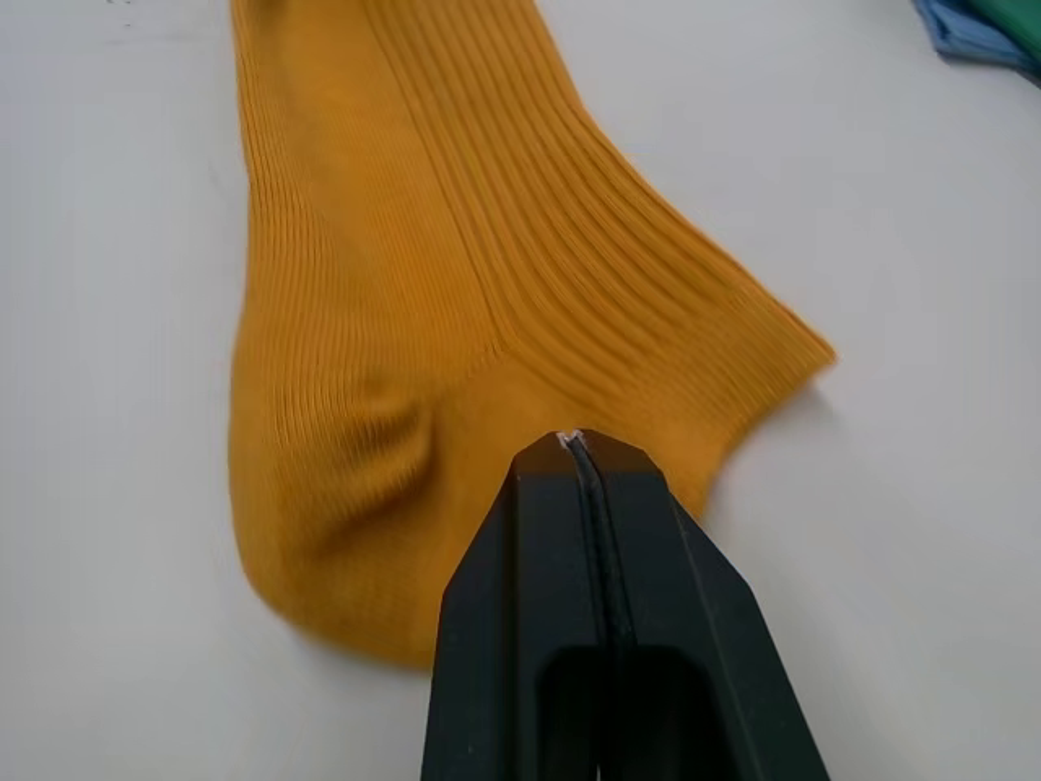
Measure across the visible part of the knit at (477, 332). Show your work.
Physical span ≈ 9.7 cm
Edges: (239, 332), (812, 332)
Apparent span = 812 − 239 = 573 px
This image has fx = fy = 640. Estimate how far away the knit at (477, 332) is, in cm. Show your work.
Distance from the camera = focal length × physical span / apparent span = 640 × 9.7 / 573 = 10.8 cm
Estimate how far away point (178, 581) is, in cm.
8.8
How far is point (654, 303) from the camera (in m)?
0.115
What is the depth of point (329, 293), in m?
0.109
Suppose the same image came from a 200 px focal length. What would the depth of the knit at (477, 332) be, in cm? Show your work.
Distance from the camera = focal length × physical span / apparent span = 200 × 9.7 / 573 = 3.4 cm
